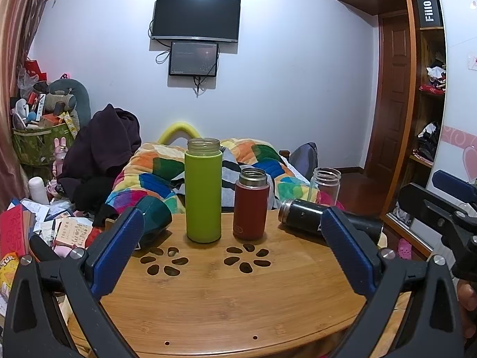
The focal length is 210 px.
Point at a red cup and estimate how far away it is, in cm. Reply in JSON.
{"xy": [250, 204], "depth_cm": 34.8}
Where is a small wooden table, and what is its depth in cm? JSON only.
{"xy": [219, 298], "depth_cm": 22.9}
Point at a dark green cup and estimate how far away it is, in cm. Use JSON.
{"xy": [153, 218], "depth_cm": 32.6}
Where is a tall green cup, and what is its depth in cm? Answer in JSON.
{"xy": [203, 190], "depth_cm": 33.1}
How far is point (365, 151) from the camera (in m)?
2.308
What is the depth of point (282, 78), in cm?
188.7
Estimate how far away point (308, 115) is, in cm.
204.4
